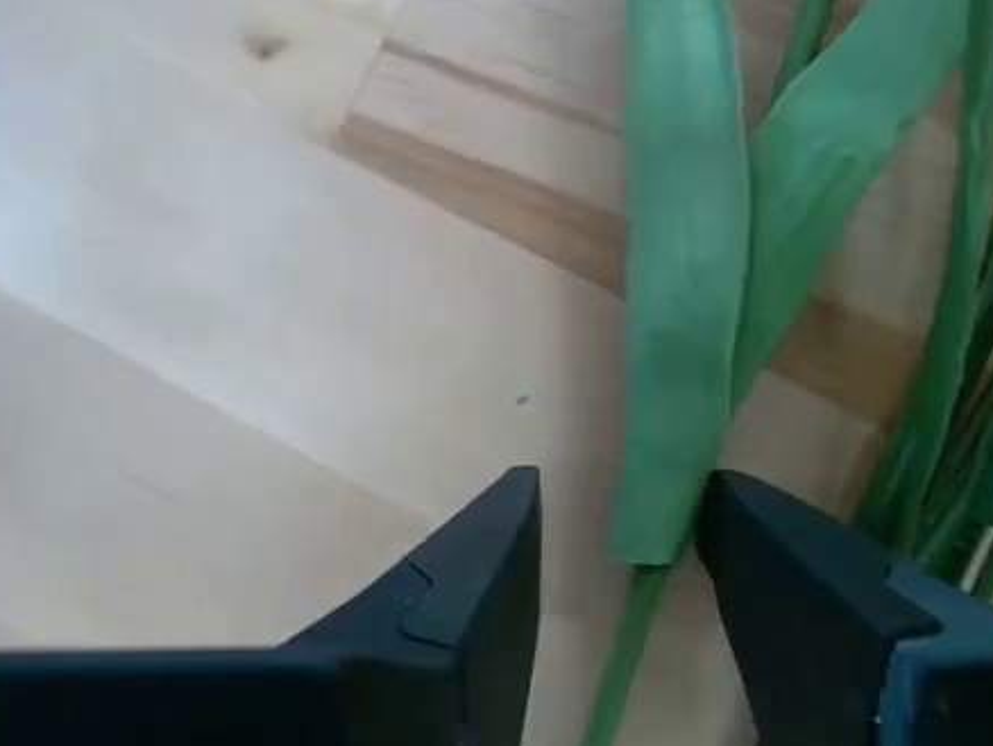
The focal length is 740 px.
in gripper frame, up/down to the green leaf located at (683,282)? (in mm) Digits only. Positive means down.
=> -34
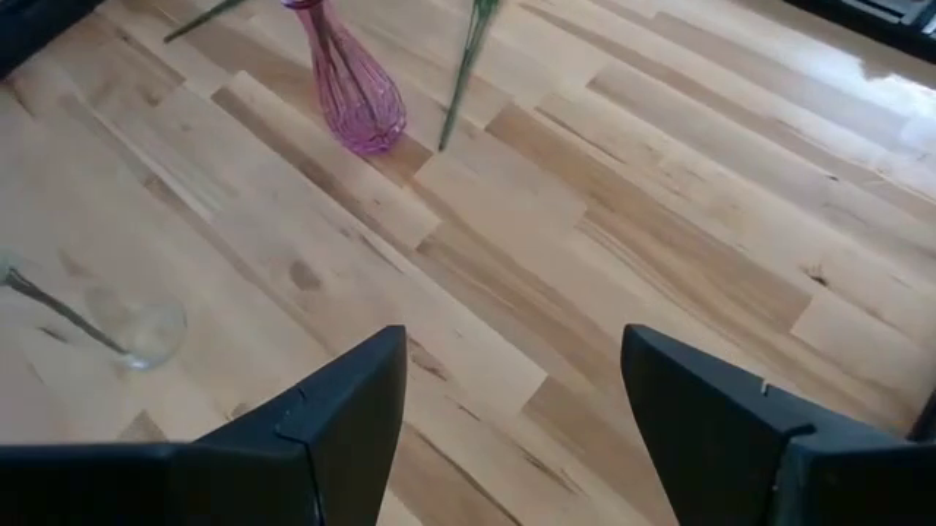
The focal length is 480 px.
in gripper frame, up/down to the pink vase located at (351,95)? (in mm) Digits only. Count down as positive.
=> -49
